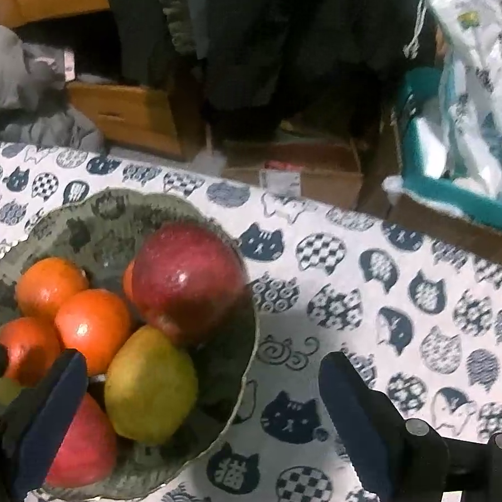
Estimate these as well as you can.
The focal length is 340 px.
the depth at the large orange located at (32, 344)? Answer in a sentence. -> As far as I can tell, the large orange located at (32, 344) is 19.3 cm from the camera.
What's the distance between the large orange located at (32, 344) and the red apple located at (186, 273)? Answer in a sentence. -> The vector from the large orange located at (32, 344) to the red apple located at (186, 273) has a length of 10.7 cm.
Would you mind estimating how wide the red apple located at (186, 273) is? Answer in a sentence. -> In reality, the red apple located at (186, 273) is 6.5 cm wide.
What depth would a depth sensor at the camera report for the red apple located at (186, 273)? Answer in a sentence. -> The depth at the red apple located at (186, 273) is 19.1 cm.
